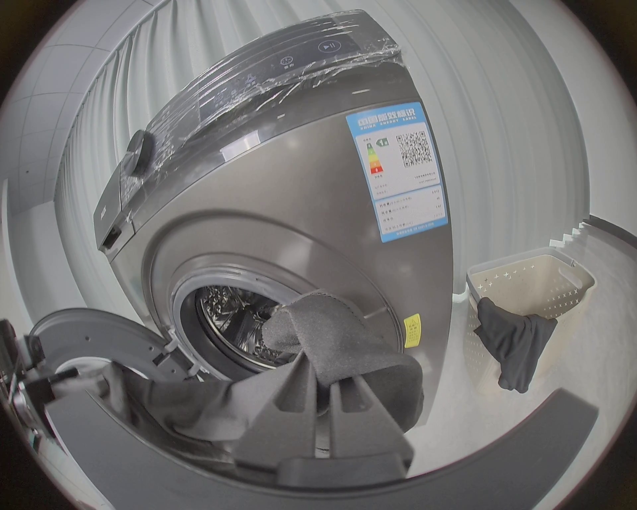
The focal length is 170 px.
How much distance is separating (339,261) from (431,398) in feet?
1.172

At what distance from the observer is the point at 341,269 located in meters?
0.166

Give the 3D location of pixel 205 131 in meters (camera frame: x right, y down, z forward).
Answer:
(-0.102, -0.111, 0.117)

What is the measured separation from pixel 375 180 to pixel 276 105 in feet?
0.333

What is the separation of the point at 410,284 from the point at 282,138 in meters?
0.177

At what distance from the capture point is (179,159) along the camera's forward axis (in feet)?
0.428

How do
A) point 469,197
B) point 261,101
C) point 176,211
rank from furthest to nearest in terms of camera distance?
point 469,197 > point 176,211 > point 261,101

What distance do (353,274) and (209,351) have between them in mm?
352

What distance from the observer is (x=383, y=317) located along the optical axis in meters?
0.183

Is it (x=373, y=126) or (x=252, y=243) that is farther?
(x=252, y=243)

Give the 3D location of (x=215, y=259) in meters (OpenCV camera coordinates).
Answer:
(-0.124, 0.005, 0.188)

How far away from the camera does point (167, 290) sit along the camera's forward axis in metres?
0.224

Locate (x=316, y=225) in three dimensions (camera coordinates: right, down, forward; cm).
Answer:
(-0.2, -2.6, 14.8)

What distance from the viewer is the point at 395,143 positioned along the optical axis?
115 millimetres

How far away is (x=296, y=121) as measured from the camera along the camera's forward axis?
0.116m

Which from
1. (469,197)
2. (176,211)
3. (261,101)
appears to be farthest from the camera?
(469,197)

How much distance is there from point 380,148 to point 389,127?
0.065 feet

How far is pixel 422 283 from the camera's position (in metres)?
0.155

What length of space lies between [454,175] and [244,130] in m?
0.803

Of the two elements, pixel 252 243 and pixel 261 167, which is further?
pixel 252 243

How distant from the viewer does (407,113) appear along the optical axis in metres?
0.104

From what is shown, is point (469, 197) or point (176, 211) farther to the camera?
point (469, 197)

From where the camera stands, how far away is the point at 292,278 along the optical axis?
182 millimetres
